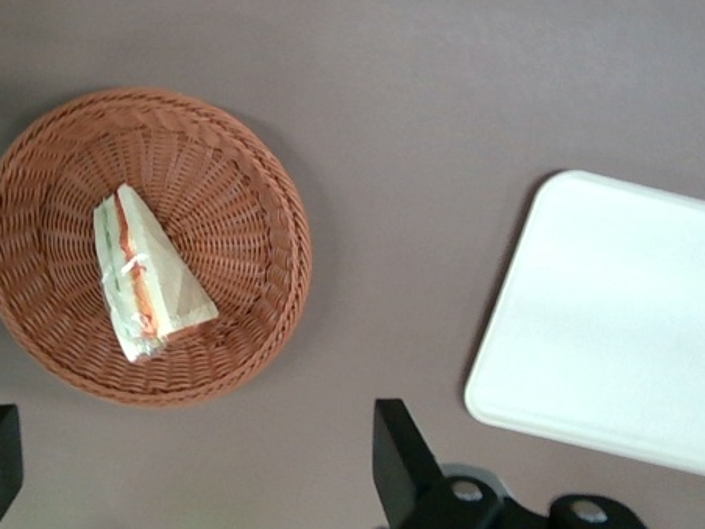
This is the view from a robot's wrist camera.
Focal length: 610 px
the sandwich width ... 0.073 m
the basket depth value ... 0.546 m
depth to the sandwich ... 0.496 m
